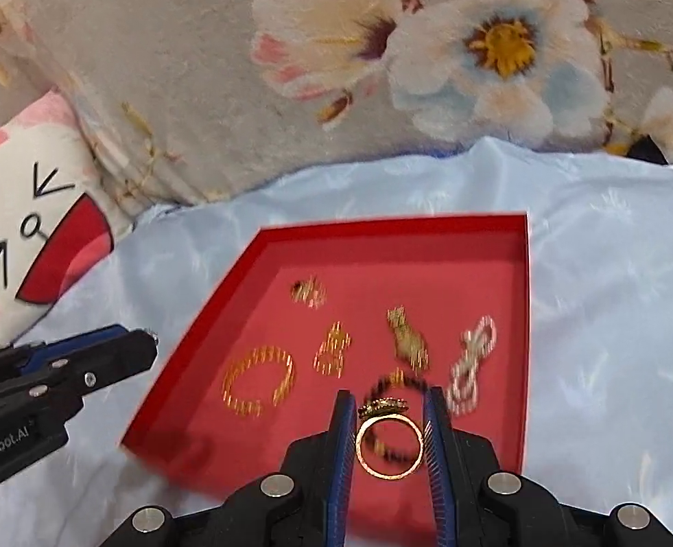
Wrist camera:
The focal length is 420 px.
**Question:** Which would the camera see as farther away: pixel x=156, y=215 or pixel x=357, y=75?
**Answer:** Pixel x=156, y=215

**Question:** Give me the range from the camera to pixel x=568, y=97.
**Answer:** 357 millimeters

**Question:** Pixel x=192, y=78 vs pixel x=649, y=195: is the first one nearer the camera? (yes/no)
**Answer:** No

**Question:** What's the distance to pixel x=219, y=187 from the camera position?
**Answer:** 594 millimeters

